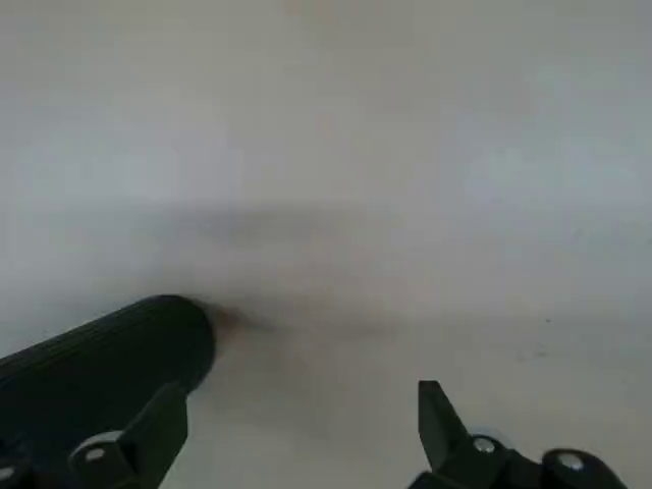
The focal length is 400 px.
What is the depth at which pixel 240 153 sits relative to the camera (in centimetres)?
33.8

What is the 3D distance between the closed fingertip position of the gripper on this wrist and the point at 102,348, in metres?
0.167

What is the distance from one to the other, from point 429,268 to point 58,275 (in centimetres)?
35.0

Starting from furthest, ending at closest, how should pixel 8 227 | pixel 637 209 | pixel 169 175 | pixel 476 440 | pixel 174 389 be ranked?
pixel 8 227 → pixel 169 175 → pixel 637 209 → pixel 174 389 → pixel 476 440

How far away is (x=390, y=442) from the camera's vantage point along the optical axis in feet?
1.137

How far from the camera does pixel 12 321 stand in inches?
15.57

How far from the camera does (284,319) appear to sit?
1.145ft

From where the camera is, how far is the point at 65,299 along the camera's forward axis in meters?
0.383

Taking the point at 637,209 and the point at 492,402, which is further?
the point at 492,402

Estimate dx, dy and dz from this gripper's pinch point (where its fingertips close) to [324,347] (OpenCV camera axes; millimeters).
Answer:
(6, 35, 191)

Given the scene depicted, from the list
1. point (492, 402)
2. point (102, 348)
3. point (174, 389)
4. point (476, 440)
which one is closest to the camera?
point (476, 440)

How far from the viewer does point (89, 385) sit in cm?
22.6

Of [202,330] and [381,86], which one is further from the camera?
[202,330]

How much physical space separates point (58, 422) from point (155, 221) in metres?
0.194

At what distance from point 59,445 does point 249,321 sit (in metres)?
0.172

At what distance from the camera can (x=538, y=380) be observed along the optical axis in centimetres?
32.1

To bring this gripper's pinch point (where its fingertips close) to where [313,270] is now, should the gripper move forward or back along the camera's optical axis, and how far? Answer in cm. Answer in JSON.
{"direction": "forward", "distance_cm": 18.4}

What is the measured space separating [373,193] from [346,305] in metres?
0.098

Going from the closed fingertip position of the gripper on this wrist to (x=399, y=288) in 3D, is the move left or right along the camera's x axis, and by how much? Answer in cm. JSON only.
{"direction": "right", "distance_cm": 6.9}

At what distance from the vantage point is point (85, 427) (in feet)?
0.704

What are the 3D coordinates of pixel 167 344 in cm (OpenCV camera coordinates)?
(-12.2, 7.5, 29.9)

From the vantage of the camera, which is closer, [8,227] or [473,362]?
[473,362]

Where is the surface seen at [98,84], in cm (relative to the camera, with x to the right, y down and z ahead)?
(-20.5, -14.6, 35.1)

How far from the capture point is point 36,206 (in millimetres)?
376

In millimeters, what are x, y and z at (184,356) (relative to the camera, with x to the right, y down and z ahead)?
(-114, 88, 314)

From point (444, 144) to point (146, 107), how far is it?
0.259 meters

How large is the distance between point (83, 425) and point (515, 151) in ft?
1.116
